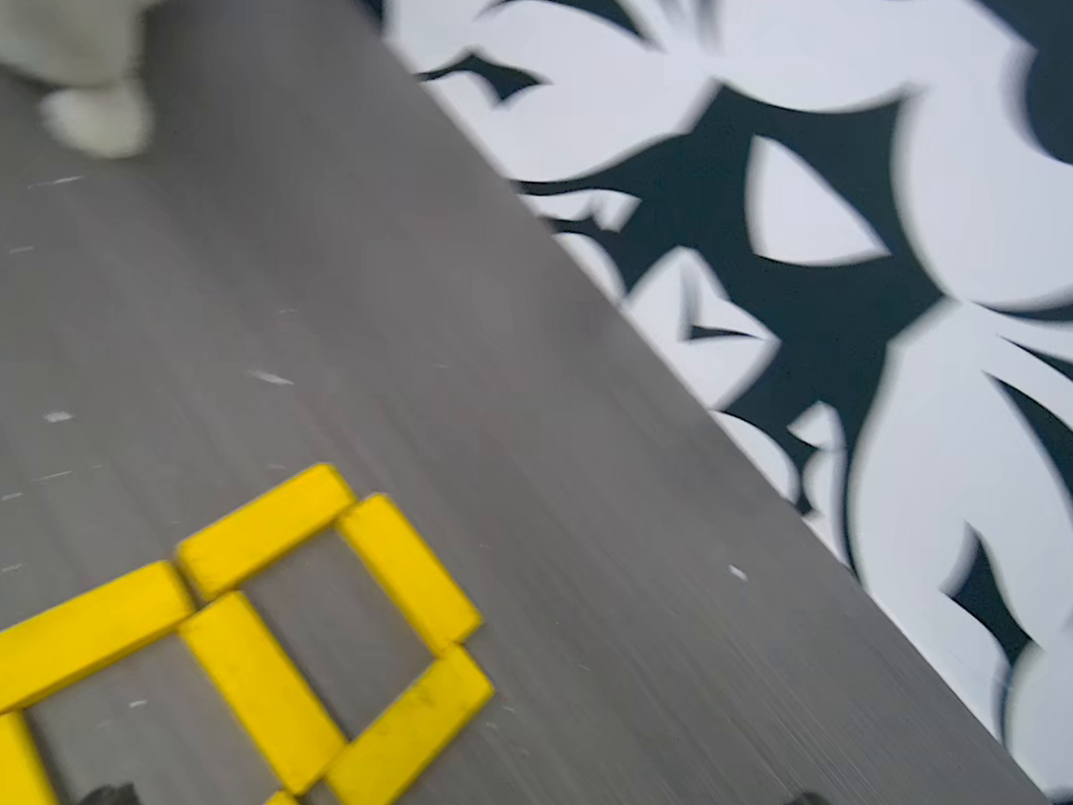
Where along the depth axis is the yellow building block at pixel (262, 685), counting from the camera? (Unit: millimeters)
295 millimeters
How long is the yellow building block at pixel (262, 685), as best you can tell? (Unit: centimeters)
8.8 centimeters
